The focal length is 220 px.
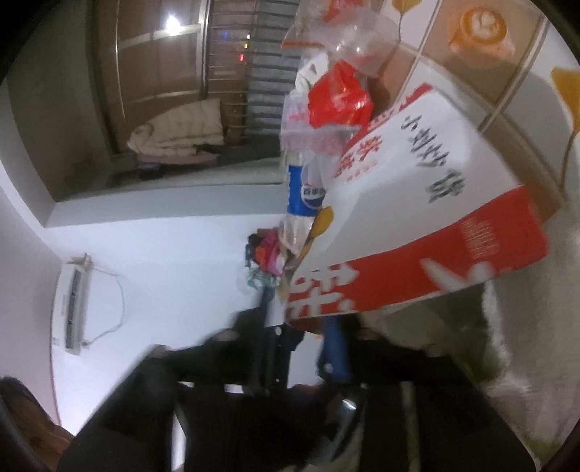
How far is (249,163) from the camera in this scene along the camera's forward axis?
5.362 ft

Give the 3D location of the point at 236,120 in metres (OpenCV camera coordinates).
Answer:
(-0.673, -1.320, 2.168)

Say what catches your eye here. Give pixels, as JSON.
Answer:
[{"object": "red wrapper", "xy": [336, 97]}, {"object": "clear plastic cup", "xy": [359, 37]}]

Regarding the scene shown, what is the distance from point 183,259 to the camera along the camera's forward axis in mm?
1612

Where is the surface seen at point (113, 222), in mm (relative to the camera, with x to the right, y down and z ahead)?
(-1246, -121, 1137)

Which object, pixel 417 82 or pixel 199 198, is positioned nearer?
pixel 417 82

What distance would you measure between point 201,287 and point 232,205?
0.750 metres

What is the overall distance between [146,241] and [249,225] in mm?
786

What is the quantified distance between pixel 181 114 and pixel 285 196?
4.314ft

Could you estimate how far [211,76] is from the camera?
1.661 meters

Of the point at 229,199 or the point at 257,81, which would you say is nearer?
the point at 229,199

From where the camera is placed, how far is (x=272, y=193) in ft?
5.098

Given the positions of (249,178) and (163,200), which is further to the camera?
(249,178)

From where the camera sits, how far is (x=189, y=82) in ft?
5.625

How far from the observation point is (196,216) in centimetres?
131.8

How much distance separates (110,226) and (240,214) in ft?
3.189

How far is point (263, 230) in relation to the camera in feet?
5.115

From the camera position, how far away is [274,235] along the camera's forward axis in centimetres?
151.2
